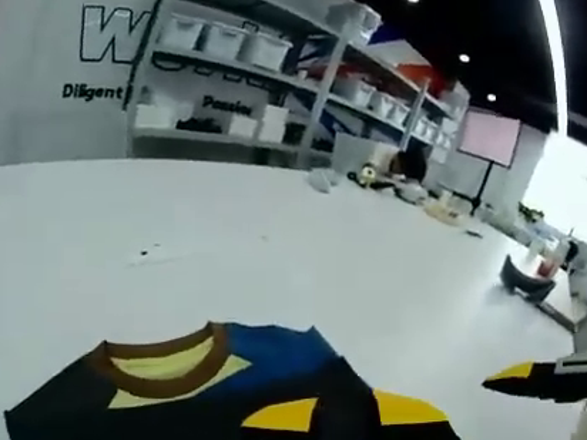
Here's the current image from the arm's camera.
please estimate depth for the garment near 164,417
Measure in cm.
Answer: The camera is 18.4 cm from the garment near 164,417.
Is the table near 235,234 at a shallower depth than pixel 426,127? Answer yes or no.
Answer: yes
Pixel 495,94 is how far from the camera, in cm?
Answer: 428.5 cm, roughly.
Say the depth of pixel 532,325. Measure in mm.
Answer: About 482 mm.
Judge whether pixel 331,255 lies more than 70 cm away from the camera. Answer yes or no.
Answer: no
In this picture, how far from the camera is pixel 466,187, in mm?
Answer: It's roughly 4325 mm from the lens.
